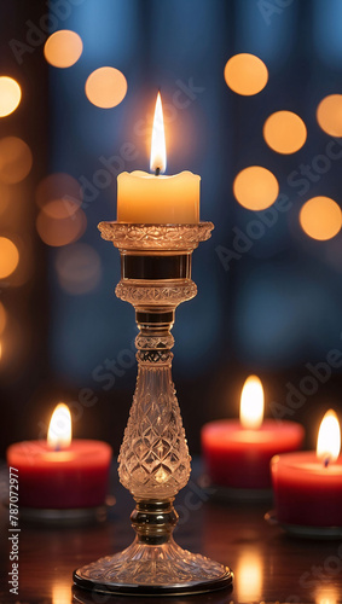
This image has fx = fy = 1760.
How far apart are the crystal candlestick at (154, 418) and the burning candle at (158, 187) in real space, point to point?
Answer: 12.8 centimetres
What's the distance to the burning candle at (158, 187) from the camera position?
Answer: 96.5 centimetres
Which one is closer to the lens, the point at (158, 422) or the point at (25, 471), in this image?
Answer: The point at (158, 422)
